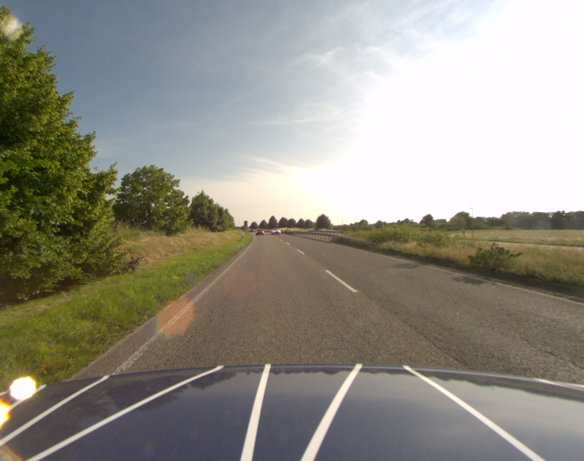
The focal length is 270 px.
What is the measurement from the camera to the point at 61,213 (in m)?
7.25

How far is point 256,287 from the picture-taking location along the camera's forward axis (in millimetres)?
7676

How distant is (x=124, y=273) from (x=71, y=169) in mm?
3852

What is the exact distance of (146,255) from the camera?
12.4 m

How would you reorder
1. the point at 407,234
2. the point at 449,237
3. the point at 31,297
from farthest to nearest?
the point at 407,234
the point at 449,237
the point at 31,297

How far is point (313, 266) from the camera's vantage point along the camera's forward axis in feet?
37.2

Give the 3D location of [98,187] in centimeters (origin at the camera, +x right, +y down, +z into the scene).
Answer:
(-675, -149, 881)

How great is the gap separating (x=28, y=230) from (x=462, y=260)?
1204 cm

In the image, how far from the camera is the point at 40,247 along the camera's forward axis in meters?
5.92

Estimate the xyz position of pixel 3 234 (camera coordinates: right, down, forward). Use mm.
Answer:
(-5471, 70, 4620)

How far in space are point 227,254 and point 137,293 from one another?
8.91m

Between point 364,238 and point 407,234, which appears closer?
point 407,234

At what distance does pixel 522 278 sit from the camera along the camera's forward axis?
7017 mm

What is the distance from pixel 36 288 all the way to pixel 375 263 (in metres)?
11.3

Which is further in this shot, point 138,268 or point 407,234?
point 407,234

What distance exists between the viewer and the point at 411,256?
12.4 m

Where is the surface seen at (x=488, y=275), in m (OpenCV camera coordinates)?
(5.46, 1.26, 8.10)

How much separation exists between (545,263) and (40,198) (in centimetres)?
1328

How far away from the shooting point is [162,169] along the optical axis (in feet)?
65.1

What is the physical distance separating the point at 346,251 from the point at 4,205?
50.9 feet

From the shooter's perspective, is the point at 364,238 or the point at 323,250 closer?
the point at 323,250

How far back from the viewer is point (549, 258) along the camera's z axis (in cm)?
834

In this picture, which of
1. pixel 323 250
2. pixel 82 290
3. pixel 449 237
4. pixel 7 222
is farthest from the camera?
pixel 323 250
